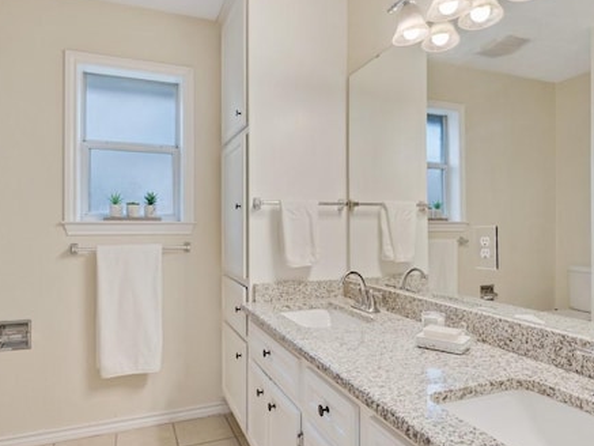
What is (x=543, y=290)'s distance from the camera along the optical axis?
1335 mm

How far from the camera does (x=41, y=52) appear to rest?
2361 mm

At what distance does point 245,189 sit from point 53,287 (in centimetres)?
129

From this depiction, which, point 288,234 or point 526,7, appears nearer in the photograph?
point 526,7

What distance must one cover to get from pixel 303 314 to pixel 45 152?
175cm

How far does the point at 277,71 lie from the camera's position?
2196 mm

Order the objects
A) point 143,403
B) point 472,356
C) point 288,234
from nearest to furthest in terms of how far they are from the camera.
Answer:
point 472,356
point 288,234
point 143,403

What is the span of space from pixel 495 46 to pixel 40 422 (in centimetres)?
295

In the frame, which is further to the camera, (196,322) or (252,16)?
(196,322)

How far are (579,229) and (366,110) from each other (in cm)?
127

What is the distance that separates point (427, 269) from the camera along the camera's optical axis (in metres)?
1.85

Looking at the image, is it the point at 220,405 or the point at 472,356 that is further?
the point at 220,405

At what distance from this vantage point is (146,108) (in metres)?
2.71

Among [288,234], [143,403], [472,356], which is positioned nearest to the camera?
[472,356]

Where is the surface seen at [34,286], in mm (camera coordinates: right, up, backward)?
(-1504, -363, -2331)

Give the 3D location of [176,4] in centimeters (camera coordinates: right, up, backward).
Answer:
(-74, 134, -253)

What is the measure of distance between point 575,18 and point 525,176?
0.48 meters

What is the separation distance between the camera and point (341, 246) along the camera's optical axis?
231cm

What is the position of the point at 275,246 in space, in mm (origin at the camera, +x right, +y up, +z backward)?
(-117, -128, -2180)

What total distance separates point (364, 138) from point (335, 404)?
1.47 meters

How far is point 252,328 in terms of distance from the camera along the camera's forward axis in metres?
1.99

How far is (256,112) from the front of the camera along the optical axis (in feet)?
7.01

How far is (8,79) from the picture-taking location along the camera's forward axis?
90.4 inches
